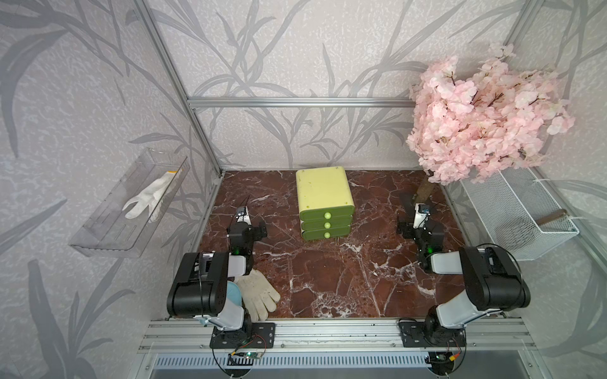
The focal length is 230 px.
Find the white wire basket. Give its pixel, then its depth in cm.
(517, 210), 64.5 cm
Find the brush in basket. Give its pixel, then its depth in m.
(513, 236), 0.872 m
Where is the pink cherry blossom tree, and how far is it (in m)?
(469, 124), 0.681 m
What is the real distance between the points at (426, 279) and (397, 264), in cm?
11.2
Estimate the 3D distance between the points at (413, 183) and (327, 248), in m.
0.571
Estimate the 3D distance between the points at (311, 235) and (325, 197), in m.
0.188
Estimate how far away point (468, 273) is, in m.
0.503
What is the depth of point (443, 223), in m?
1.031
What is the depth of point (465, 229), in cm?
106.2
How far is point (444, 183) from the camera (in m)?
0.868
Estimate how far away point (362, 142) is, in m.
1.153
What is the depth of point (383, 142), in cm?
115.4
